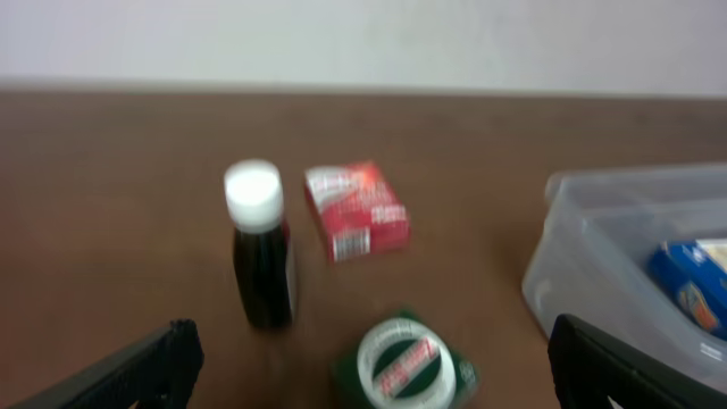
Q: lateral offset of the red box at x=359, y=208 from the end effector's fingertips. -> Best guess: 0.2 inches to the left.
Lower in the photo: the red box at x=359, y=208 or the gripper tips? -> In the photo, the gripper tips appear lower than the red box at x=359, y=208.
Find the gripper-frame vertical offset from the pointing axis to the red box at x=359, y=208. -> Shift 2.6 inches down.
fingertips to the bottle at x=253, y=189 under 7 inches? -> yes
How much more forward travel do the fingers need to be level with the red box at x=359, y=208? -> 8.1 inches ahead.
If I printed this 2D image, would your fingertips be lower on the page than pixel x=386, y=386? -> No.
